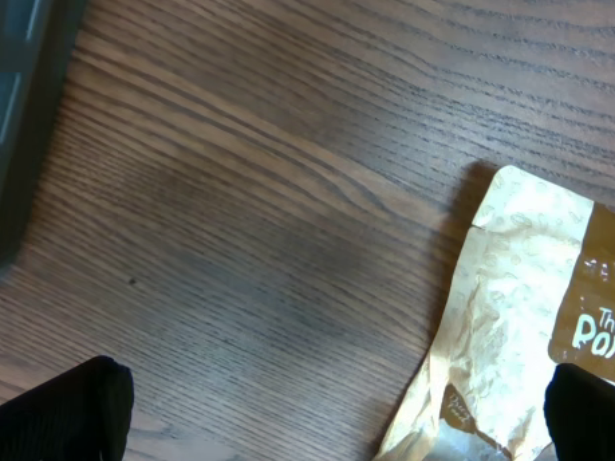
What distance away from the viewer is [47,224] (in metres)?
0.217

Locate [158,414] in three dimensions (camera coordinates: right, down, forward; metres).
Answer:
(-0.078, 0.097, 0.234)

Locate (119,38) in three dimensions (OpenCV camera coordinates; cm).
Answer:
(-8.2, -8.5, 19.5)

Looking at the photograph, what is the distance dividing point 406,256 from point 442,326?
0.117 feet

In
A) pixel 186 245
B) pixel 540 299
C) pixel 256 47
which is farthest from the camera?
pixel 186 245

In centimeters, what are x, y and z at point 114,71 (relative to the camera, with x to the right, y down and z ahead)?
(-8.6, -7.1, 19.8)

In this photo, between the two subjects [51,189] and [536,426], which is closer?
[536,426]

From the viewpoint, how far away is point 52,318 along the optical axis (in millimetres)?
228

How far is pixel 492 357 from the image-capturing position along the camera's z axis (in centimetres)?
17.4

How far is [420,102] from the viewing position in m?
0.189

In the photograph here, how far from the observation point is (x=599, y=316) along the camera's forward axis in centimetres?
16.7

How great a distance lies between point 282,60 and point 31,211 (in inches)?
5.51

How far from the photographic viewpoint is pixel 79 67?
199 millimetres

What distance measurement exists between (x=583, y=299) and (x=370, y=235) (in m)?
0.092

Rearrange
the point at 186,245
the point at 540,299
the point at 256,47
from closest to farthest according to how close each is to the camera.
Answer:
the point at 540,299 < the point at 256,47 < the point at 186,245

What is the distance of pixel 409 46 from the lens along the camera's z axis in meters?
0.184

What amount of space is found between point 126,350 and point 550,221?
20.9 cm

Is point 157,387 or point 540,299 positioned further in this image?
point 157,387

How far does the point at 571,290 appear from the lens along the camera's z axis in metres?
0.166

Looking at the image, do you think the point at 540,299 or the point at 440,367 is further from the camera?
the point at 440,367

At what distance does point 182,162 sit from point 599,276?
0.608ft

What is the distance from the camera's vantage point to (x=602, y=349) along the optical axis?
6.57 inches

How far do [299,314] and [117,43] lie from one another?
0.487 ft
